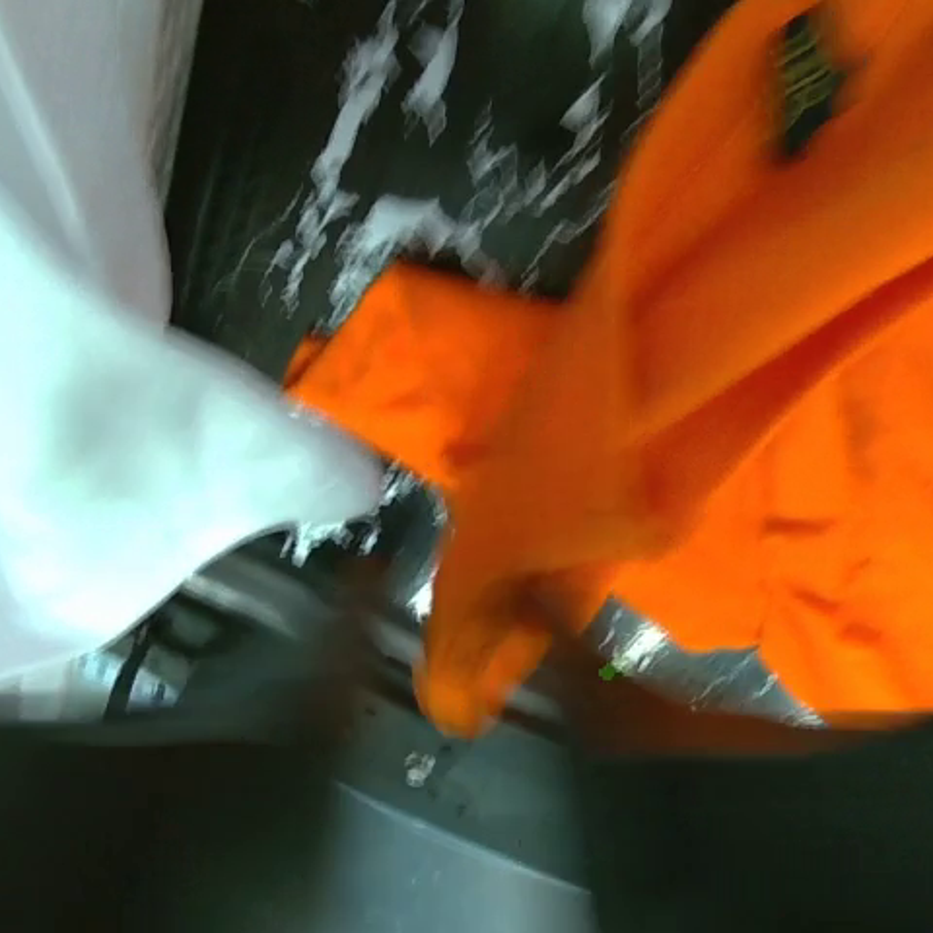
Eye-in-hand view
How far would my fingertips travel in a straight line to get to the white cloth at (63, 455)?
2.8 inches.
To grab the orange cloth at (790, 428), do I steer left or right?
Right.
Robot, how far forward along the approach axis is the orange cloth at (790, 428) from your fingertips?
2.5 inches.
